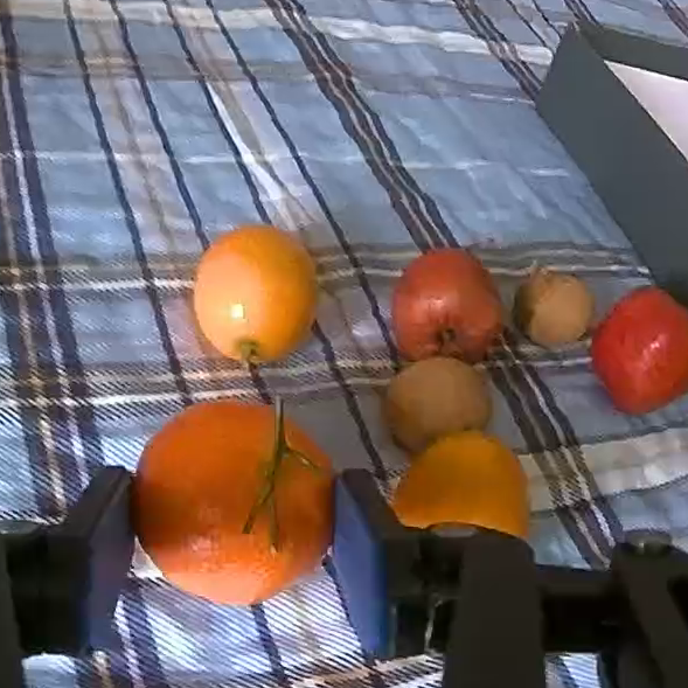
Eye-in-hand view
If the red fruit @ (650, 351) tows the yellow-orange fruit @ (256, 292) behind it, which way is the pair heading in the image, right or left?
right
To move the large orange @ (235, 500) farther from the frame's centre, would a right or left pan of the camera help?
right
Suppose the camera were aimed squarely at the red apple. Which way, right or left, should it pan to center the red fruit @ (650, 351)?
right
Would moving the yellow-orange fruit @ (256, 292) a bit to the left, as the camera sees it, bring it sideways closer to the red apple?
no
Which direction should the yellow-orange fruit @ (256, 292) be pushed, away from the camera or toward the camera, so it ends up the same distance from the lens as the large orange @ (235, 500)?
toward the camera
